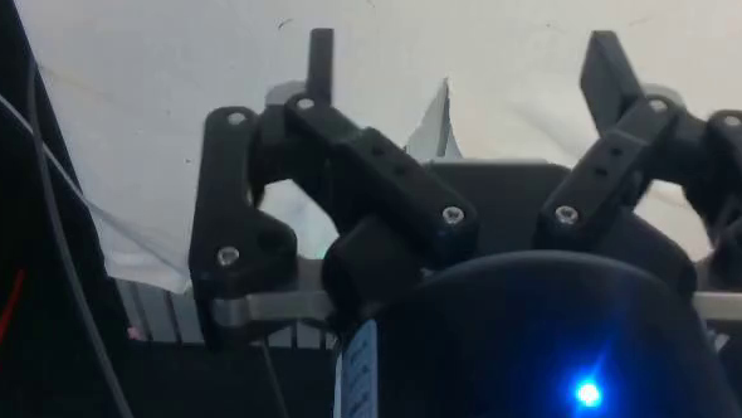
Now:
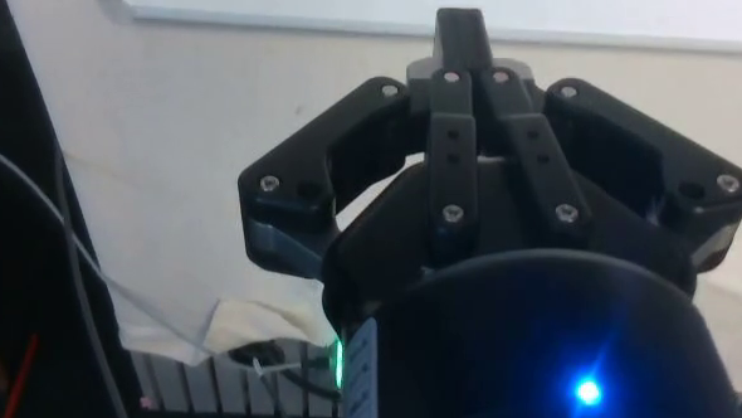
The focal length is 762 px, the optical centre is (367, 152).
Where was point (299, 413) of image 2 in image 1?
[288, 344]
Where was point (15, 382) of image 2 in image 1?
[2, 313]
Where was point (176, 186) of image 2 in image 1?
[157, 106]
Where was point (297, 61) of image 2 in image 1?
out of view
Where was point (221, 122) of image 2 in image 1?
[201, 37]
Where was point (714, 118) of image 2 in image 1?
[704, 33]
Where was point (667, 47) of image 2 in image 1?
out of view
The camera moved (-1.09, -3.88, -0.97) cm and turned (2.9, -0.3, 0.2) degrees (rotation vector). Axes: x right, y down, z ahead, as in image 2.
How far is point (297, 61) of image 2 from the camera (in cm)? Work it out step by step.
Same point in image 1: out of view, so can't triangulate
Estimated depth ≈ 63.0 cm
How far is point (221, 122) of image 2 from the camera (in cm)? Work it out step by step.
Same point in image 1: (201, 37)
Lens distortion: small
Corrected for the turn = (201, 37) rotated by (-2.9, 0.3, -0.2) degrees = (206, 77)
Disparity in y = 77 - 122 = -45 px
Pixels from centre = 77 - 152 = -75 px
Depth = (focal length * move down - pixels from centre * move ahead) / disparity = (762 * (-3.88) - (-75) * (-0.97)) / (-45) = (-2956.56 - 72.75) / (-45) = -3029.31 / (-45) = 67.3 cm
